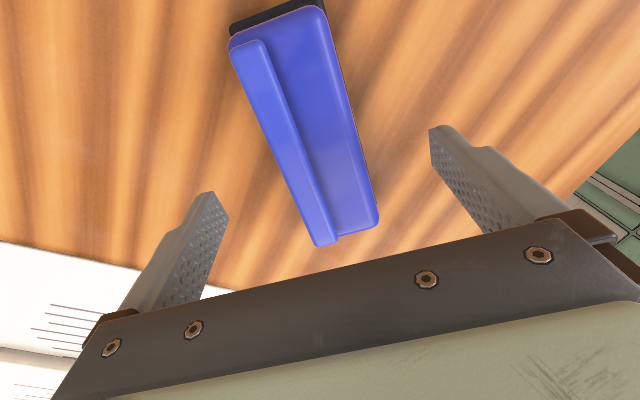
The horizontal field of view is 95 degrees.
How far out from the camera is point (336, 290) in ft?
0.203

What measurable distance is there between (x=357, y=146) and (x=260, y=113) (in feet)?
0.192

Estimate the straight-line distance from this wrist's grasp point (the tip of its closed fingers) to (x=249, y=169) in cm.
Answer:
8.9

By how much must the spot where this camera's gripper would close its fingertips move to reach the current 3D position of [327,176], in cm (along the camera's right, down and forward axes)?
(0.4, -0.3, 2.8)

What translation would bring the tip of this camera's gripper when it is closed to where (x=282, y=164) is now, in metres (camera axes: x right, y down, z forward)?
(-0.021, -0.008, 0.014)

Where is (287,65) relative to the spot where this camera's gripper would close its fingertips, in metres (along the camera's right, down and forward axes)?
(-0.016, -0.055, -0.007)

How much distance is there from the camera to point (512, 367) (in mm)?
41

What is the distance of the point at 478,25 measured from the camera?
17.5 cm

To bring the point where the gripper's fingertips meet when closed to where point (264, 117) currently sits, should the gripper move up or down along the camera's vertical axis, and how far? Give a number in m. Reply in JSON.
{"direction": "up", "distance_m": 0.031}

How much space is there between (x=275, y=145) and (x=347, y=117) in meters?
0.042

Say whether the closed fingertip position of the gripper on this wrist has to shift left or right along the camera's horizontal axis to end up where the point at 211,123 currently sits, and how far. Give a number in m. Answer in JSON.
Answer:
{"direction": "left", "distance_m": 0.075}

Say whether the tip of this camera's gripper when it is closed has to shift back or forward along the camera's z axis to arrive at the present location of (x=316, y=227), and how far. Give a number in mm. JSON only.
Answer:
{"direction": "forward", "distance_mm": 39}

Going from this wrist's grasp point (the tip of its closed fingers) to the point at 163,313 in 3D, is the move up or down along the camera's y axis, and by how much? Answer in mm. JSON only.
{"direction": "down", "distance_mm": 39}

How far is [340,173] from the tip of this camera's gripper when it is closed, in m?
0.030

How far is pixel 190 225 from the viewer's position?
0.130 m

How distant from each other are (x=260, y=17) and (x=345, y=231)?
0.138 meters

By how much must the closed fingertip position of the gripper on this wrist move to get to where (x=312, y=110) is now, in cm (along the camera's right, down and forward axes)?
(-0.4, -3.6, 0.6)

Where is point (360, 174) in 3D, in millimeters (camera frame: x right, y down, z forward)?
(25, -16, 181)

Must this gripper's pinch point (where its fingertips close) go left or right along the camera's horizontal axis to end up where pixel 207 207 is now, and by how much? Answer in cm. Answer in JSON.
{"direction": "left", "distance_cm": 5.5}

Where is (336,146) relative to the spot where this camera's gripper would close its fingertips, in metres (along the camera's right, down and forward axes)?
(0.009, -0.019, 0.017)
